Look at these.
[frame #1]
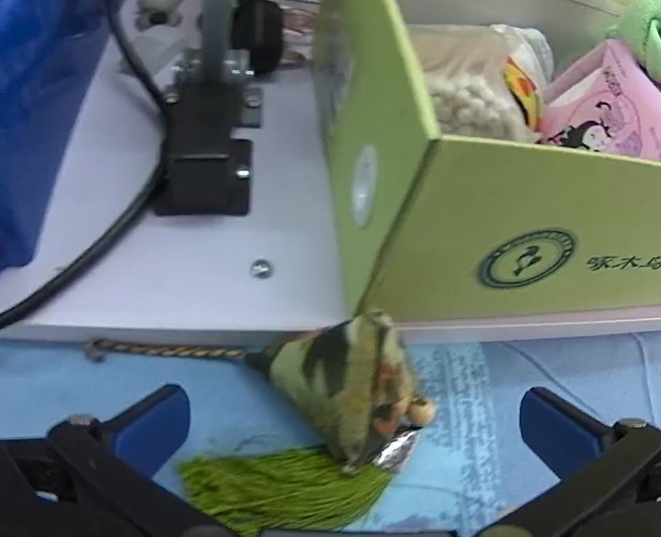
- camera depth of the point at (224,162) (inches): 6.6
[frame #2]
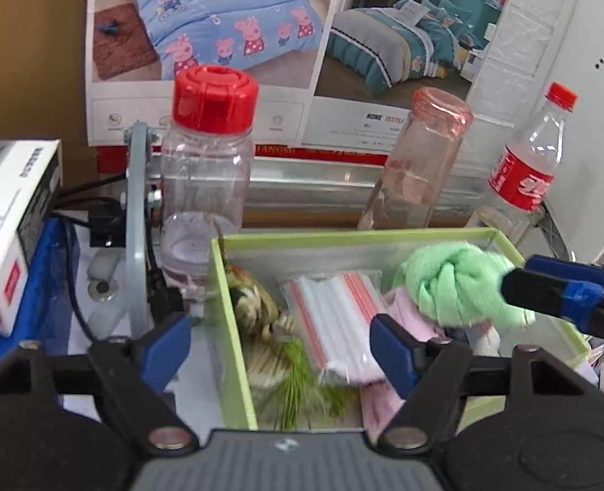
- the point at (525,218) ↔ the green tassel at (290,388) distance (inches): 11.6
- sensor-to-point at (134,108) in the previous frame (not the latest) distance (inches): 8.2
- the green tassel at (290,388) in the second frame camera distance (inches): 8.8
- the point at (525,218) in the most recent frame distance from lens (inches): 14.3
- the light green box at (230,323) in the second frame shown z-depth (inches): 8.6
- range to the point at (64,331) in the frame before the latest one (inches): 6.2
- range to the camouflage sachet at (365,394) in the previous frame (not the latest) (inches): 5.7
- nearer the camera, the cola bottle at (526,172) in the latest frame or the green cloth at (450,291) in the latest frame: green cloth
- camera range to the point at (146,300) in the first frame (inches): 6.5
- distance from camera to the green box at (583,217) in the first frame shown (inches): 5.3
